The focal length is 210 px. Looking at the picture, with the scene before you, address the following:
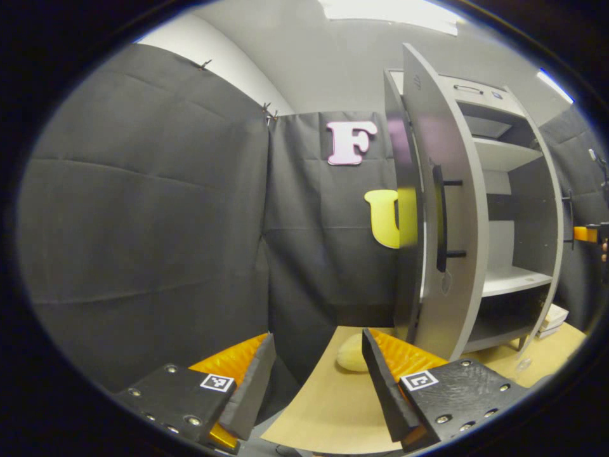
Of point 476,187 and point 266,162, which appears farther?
point 266,162

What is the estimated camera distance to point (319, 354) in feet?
3.08

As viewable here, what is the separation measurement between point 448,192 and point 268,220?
34.46 inches

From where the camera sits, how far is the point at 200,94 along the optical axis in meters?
0.61

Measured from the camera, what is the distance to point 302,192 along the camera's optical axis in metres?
1.01

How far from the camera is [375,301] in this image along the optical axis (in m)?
0.91

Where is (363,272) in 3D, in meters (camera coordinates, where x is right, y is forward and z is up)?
(0.285, 0.927, -0.242)

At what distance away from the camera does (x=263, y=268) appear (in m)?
0.98

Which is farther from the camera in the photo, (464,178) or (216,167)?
(216,167)

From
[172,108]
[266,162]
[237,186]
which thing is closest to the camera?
[172,108]

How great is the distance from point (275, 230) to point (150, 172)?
670 millimetres

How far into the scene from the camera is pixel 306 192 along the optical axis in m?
1.01

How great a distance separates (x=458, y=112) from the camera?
0.534 feet

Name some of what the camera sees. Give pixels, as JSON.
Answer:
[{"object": "counter", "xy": [329, 400]}]

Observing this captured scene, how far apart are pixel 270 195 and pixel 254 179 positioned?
0.416ft

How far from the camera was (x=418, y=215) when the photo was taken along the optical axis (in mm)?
414

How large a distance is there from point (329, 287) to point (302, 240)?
0.29 metres

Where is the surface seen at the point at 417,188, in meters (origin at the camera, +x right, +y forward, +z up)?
(0.263, 0.413, 0.109)
